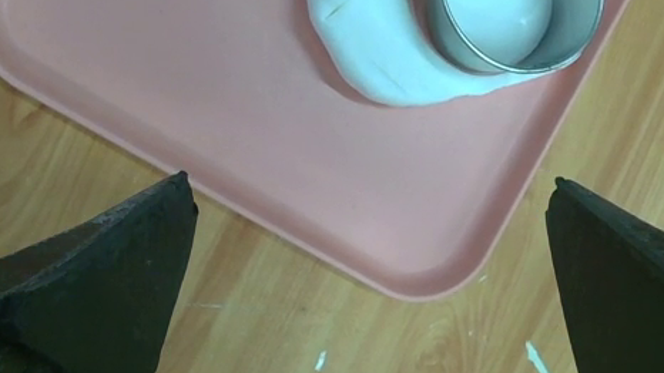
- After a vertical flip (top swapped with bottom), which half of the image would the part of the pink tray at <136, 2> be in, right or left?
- left
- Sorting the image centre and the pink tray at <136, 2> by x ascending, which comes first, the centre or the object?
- the object
